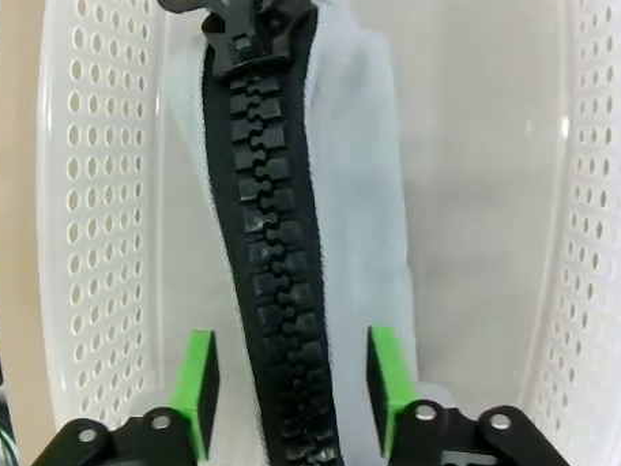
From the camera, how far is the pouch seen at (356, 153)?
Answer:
21.0 centimeters
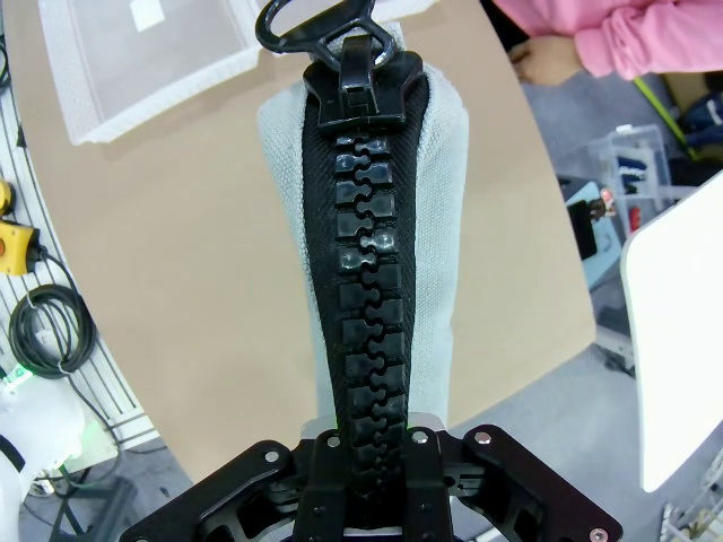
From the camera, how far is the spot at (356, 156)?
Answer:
9.1 centimeters
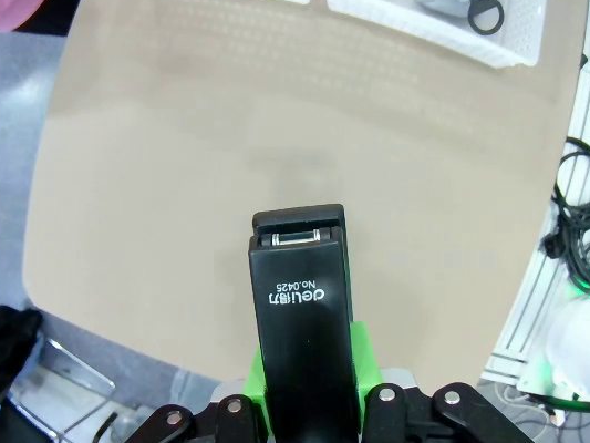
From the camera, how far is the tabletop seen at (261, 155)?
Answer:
40.8 centimeters
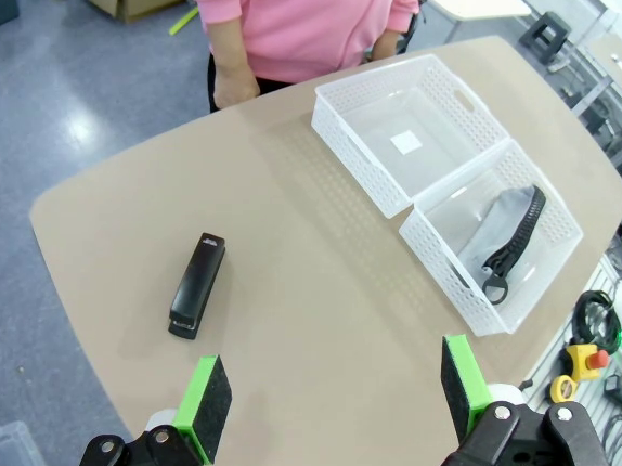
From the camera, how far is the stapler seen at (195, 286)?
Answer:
39.7 centimeters
